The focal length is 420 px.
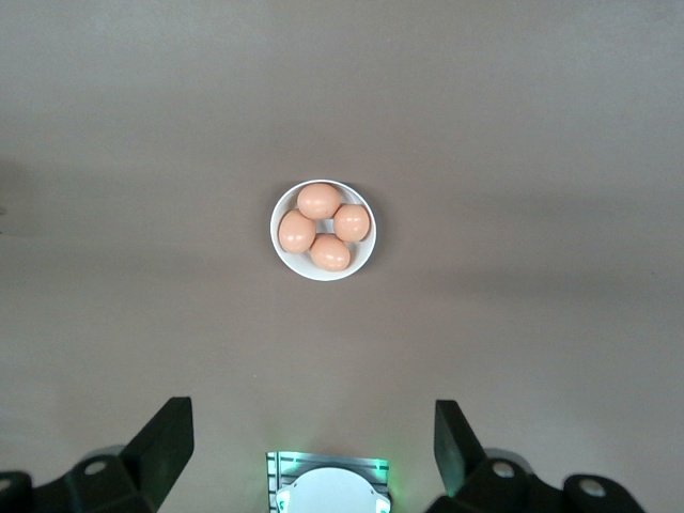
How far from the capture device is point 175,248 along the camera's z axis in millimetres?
533

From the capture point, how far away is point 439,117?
0.451 metres

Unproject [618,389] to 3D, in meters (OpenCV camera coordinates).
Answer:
(0.377, 0.181, 0.565)

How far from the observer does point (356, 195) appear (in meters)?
0.458

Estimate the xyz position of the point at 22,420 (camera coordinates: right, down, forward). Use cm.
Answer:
(-52.2, 26.4, 66.5)

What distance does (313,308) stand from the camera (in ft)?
1.810

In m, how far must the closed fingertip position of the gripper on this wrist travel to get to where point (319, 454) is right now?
0.549

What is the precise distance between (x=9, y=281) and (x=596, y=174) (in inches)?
30.23

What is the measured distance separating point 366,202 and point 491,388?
32.1 centimetres

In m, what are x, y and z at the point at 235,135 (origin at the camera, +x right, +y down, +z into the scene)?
(-0.125, -0.141, 0.474)

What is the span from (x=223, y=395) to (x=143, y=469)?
1.775 ft

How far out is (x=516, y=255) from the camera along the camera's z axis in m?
0.505

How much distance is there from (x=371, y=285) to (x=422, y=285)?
0.065 meters

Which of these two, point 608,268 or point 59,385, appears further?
point 59,385

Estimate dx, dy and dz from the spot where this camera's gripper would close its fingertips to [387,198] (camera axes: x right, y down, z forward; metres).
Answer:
(0.061, -0.130, 0.325)

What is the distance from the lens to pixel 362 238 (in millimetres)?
472

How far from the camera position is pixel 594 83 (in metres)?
0.428

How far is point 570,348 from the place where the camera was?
0.547m

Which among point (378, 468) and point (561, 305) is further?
point (378, 468)

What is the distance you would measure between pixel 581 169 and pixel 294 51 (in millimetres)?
342

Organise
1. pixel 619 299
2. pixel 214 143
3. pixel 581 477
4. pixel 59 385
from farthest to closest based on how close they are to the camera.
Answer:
pixel 59 385 → pixel 619 299 → pixel 214 143 → pixel 581 477

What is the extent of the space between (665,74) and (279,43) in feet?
1.310

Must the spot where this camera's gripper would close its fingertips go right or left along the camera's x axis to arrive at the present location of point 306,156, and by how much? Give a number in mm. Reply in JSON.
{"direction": "left", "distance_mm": 34}

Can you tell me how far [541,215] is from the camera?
48.3 centimetres

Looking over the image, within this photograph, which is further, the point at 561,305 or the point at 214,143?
the point at 561,305

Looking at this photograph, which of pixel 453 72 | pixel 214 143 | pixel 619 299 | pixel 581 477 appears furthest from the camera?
pixel 619 299

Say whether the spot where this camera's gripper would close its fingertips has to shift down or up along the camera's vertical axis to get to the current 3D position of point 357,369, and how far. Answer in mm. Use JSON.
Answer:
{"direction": "down", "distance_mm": 97}
